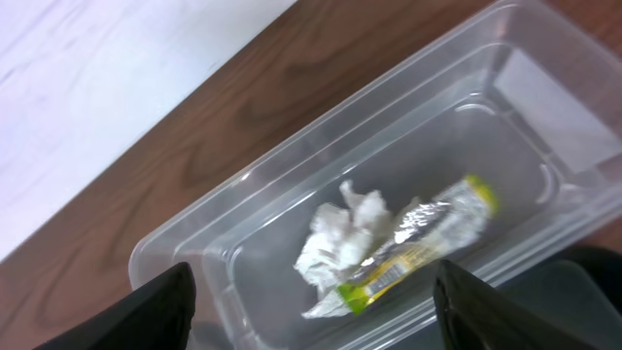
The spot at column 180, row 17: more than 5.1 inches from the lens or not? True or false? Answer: true
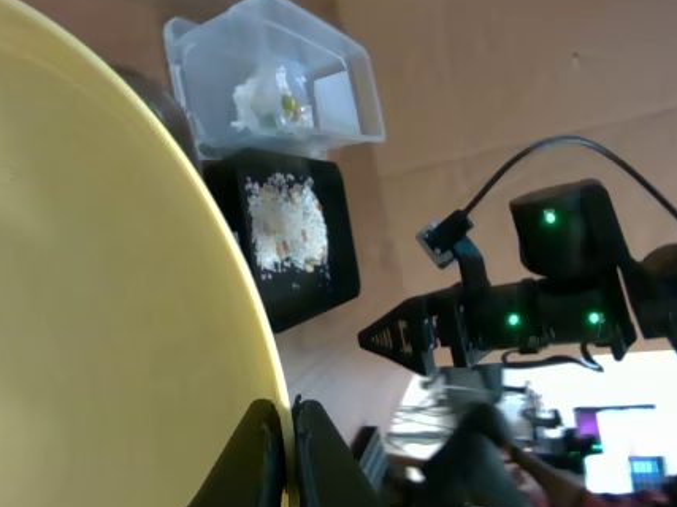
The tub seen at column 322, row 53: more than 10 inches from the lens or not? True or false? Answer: true
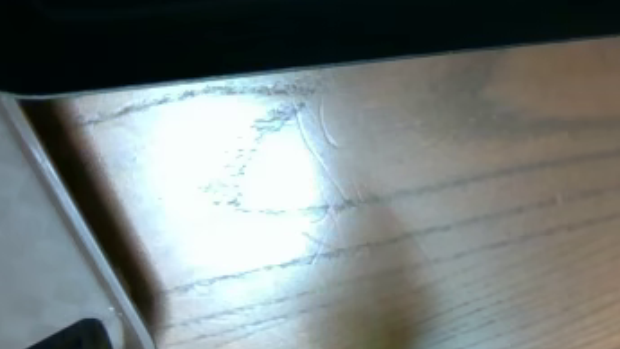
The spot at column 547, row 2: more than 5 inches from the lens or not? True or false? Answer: true
